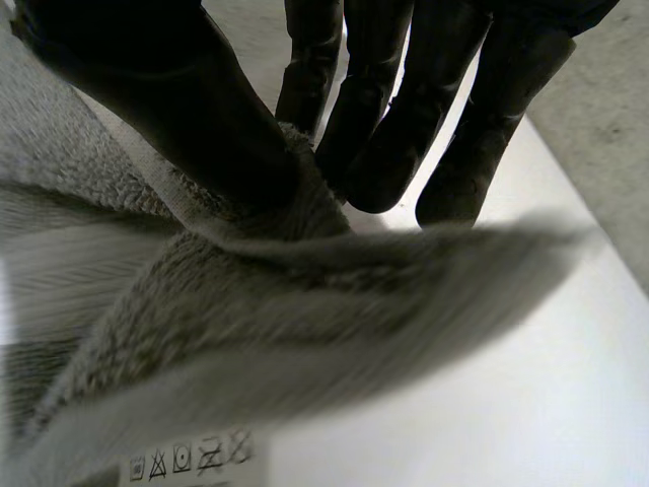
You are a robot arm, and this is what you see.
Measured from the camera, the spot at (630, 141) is 508 millimetres away.
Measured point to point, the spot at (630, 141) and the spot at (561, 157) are 81 millimetres apart.
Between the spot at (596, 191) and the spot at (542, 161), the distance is 84 millimetres.
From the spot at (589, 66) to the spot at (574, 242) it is 240 millimetres.
